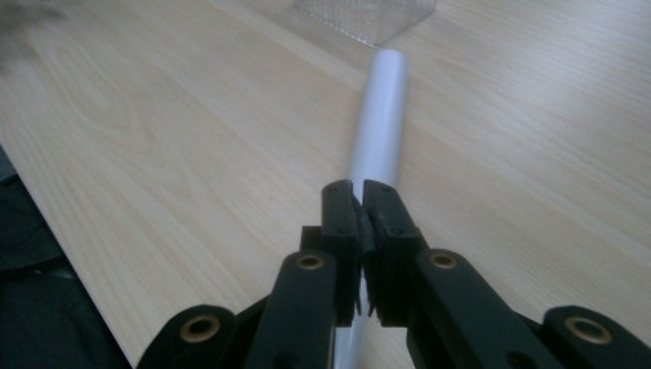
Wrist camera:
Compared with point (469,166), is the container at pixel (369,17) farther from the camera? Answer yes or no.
Yes
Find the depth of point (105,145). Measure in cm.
20.9 cm
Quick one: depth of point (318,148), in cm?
20.2 cm
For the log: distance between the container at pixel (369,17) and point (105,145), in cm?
19.7 cm
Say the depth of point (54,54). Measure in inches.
10.4 in
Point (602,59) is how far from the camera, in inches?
9.5 in
